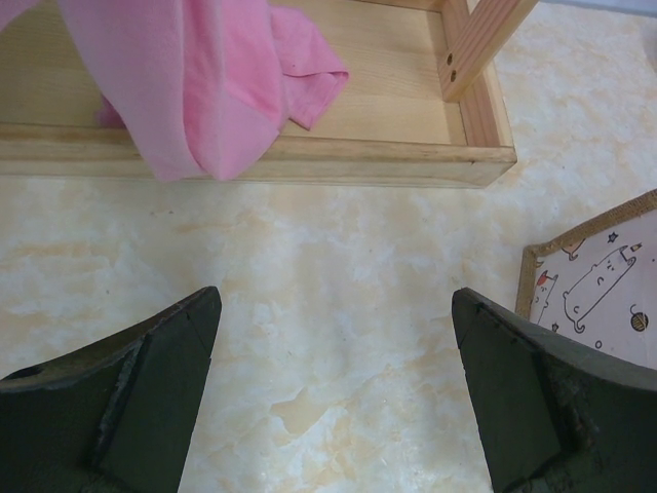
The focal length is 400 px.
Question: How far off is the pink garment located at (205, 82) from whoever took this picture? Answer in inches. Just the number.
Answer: 6.8

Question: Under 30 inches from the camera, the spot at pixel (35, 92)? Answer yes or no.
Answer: yes

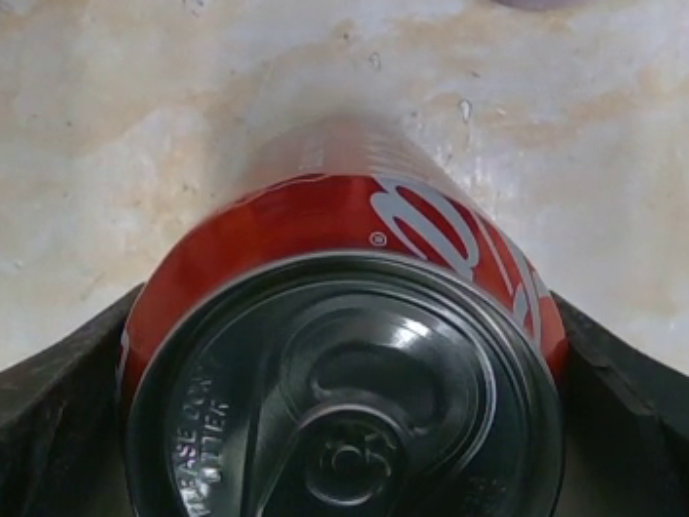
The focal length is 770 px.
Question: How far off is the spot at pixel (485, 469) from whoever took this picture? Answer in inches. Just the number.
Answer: 4.0

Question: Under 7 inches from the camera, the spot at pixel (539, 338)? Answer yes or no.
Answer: yes

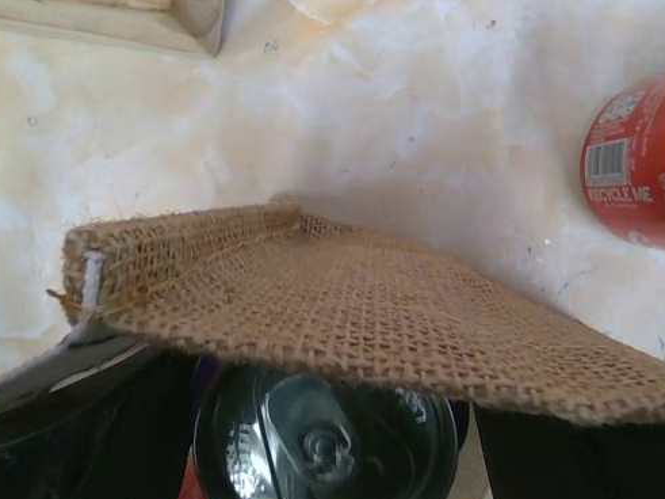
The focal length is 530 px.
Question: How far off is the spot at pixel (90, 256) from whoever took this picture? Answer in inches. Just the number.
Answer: 2.6

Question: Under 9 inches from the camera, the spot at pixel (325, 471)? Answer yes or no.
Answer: yes

